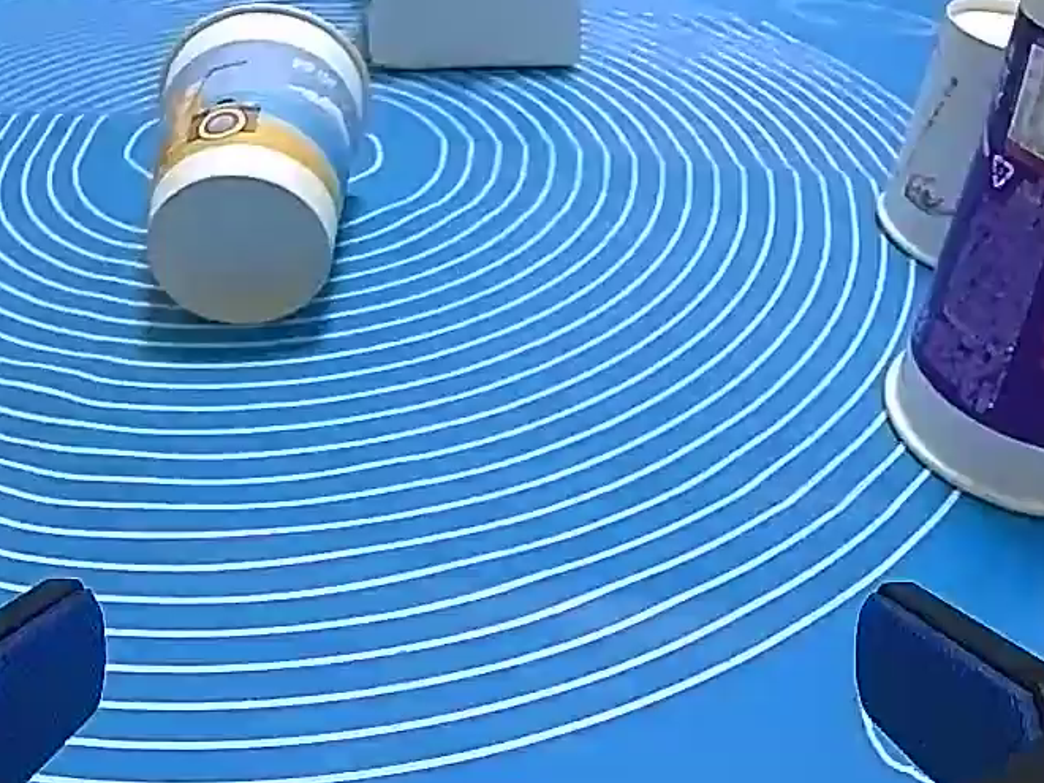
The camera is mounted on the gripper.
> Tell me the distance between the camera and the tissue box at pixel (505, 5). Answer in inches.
18.4 inches
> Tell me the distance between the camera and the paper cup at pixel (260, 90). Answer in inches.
12.5 inches
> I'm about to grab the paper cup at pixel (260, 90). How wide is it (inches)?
2.0 inches
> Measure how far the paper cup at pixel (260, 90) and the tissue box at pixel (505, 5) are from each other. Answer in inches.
7.0 inches
